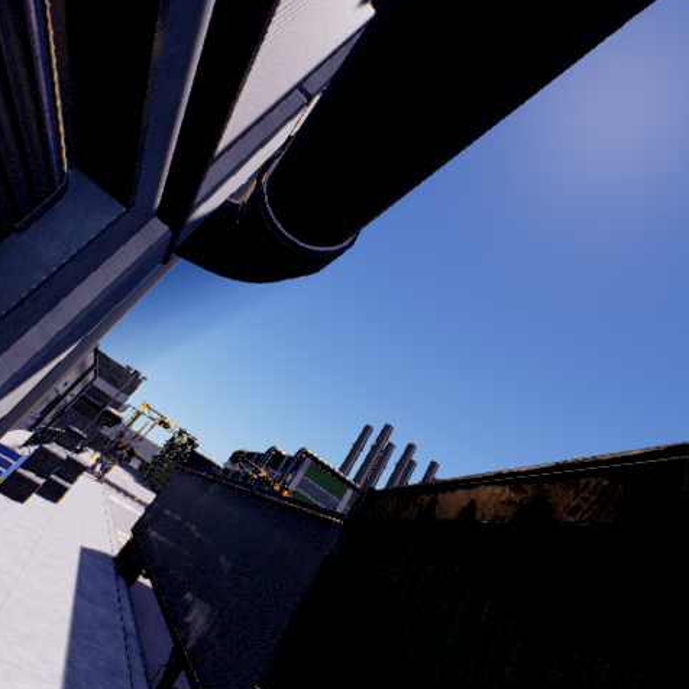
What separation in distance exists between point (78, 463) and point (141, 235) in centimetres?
2190

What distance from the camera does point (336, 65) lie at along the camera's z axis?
610 centimetres

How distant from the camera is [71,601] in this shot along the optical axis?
36.1 feet

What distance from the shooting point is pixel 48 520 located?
57.5 ft

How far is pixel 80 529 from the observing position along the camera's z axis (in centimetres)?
1934

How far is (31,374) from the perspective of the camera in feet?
14.4

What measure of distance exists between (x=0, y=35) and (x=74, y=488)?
33.7 meters

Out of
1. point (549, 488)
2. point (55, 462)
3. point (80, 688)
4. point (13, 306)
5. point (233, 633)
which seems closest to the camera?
point (549, 488)

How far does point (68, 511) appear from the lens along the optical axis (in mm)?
21537

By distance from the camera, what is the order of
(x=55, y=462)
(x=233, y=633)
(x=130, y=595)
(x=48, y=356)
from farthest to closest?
1. (x=55, y=462)
2. (x=130, y=595)
3. (x=233, y=633)
4. (x=48, y=356)

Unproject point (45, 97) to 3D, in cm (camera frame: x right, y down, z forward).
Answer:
(-148, -125, 247)

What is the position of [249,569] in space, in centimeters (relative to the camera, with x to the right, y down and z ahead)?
(-151, 372, 798)

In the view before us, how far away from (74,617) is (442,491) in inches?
456

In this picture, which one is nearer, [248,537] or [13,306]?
[13,306]

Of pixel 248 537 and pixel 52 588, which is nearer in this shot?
pixel 248 537

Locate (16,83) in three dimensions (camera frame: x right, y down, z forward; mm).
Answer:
(-1443, -1170, 2200)

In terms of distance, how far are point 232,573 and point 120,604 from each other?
6402 millimetres

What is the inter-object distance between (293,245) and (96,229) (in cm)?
177

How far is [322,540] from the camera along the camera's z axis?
670 centimetres

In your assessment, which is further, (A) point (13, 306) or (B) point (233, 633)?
(B) point (233, 633)

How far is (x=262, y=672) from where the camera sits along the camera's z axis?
19.0 feet

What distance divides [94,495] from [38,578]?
2445 centimetres

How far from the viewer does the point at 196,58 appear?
2.70 meters
